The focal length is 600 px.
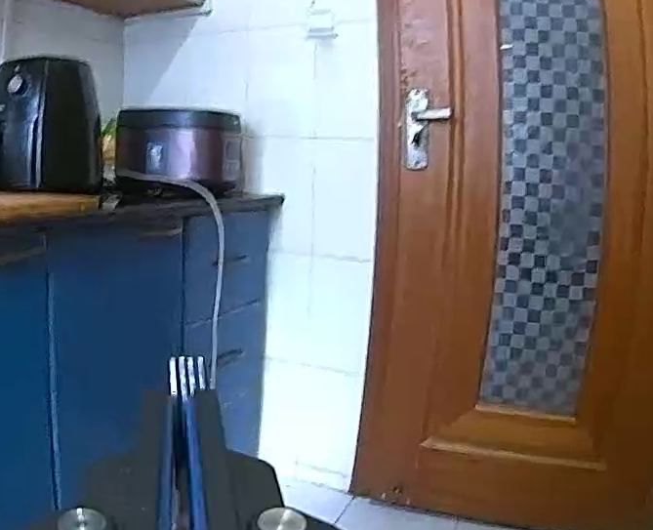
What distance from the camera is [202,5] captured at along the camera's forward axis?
61.23 inches

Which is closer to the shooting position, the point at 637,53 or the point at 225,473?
the point at 225,473

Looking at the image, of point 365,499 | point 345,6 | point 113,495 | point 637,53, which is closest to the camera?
point 113,495

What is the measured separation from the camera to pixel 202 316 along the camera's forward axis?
1293 millimetres

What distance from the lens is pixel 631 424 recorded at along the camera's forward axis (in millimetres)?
1294

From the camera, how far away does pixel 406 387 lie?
57.51 inches

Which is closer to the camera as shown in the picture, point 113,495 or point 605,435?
point 113,495

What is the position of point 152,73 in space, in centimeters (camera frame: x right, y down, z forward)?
(-49.4, -56.8, 164.6)

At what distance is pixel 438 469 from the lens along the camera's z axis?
145.3cm

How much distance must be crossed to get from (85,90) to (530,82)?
97.9 cm

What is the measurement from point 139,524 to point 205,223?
47.65 inches

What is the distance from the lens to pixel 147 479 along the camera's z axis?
0.089 m

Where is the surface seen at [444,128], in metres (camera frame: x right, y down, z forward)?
(0.282, -0.308, 1.345)

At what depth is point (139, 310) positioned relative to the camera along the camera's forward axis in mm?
1082

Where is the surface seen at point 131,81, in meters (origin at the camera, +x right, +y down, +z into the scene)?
(-0.571, -0.559, 1.675)

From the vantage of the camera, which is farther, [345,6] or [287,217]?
[287,217]

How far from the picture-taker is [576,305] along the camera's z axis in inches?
51.99

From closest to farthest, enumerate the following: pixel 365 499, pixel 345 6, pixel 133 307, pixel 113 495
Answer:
pixel 113 495, pixel 133 307, pixel 345 6, pixel 365 499

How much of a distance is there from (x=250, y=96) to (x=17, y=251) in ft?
3.011

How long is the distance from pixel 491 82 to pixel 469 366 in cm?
65.5

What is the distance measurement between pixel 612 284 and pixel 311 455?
3.010ft

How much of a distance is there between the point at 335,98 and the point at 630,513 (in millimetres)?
1308

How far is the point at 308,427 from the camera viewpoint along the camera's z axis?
161.5 cm
